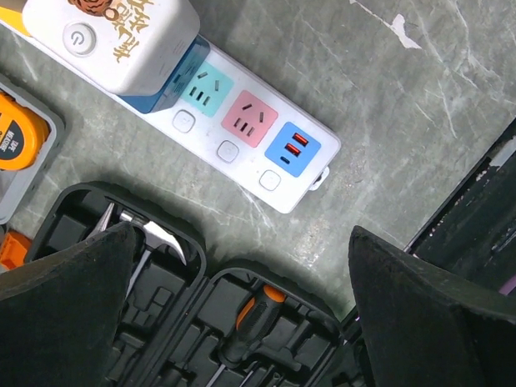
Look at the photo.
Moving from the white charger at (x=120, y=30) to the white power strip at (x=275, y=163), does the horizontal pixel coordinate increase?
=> yes
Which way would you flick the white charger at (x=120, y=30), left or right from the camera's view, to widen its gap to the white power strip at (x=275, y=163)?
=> left
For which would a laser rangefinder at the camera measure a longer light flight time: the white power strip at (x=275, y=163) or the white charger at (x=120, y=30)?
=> the white power strip
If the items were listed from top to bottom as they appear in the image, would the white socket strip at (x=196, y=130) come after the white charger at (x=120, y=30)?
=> yes
